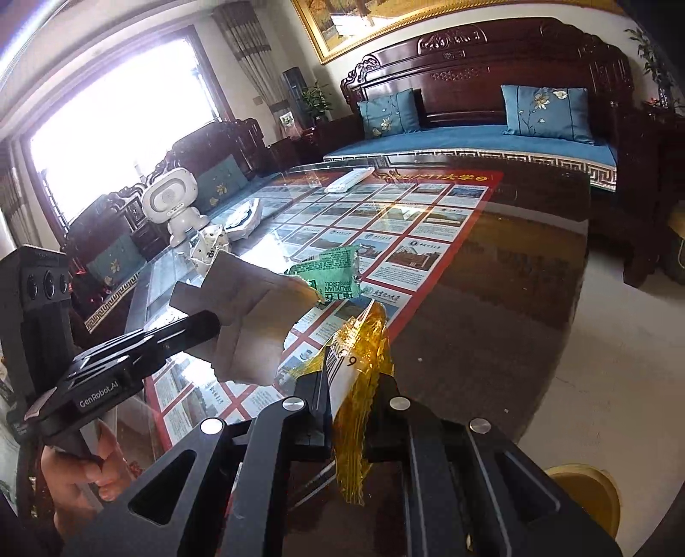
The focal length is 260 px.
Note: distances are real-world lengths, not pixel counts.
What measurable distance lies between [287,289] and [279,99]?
2650 millimetres

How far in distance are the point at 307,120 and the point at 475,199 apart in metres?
2.125

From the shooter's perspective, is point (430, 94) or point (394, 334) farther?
point (430, 94)

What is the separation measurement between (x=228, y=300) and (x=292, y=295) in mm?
43

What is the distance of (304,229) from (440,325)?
372 mm

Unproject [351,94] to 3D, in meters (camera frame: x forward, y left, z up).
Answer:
(1.765, -0.090, 1.624)

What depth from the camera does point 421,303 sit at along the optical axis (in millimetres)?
264

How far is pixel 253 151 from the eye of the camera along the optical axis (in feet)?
6.653

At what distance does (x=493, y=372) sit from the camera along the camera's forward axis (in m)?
0.177

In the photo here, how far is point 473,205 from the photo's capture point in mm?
379

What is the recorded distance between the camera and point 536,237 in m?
0.269

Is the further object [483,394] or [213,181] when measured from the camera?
[213,181]

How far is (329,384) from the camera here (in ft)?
0.294

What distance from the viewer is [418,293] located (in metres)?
0.277

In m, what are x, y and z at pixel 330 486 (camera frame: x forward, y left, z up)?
(0.153, 0.008, -0.146)

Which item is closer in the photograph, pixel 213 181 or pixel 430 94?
pixel 430 94

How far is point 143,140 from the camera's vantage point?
1570 mm

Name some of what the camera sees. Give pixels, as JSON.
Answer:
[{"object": "glass table", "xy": [492, 274]}]
